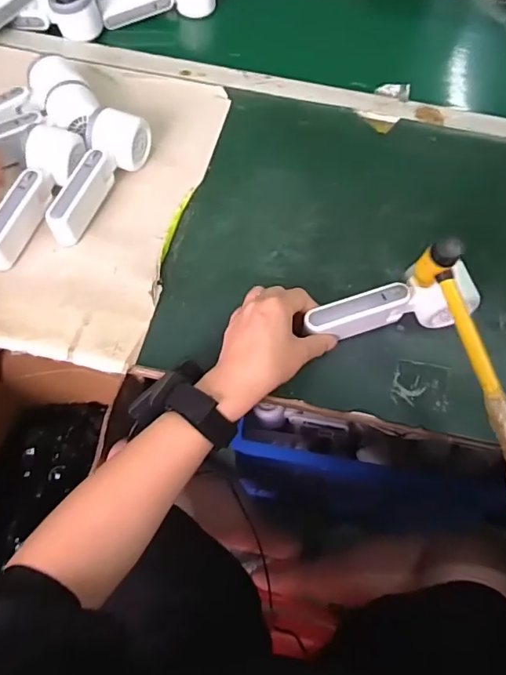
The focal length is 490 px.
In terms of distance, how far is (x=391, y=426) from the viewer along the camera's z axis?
44.8 centimetres

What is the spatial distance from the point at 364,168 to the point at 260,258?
0.603 feet

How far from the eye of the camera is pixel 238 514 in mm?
793

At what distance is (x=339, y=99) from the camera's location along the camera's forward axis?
64.5cm

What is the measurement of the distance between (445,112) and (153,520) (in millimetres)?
599

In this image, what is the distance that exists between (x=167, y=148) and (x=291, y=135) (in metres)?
0.15

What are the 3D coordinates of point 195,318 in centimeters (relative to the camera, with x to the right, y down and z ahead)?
(-5.7, -1.9, 49.3)

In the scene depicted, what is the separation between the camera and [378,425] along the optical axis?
0.45 m

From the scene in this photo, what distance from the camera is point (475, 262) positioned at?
54.9 cm

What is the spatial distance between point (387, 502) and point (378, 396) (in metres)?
0.47

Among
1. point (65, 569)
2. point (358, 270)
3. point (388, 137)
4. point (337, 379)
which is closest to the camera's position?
point (65, 569)

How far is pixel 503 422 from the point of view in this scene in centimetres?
37.4

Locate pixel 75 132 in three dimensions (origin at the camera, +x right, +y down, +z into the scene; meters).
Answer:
(-0.191, -0.220, 0.534)

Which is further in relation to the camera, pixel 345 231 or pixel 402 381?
pixel 345 231

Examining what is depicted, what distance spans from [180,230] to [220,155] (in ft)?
0.40

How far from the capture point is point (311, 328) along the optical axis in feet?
1.45

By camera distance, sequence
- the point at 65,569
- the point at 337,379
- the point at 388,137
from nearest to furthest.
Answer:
the point at 65,569 → the point at 337,379 → the point at 388,137

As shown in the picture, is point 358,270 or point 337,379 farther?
point 358,270

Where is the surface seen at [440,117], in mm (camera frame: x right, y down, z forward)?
(239, -281, 629)

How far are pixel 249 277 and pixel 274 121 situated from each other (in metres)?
0.23

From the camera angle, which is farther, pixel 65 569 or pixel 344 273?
pixel 344 273

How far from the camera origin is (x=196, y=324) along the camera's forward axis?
0.49m

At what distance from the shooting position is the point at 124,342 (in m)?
0.47
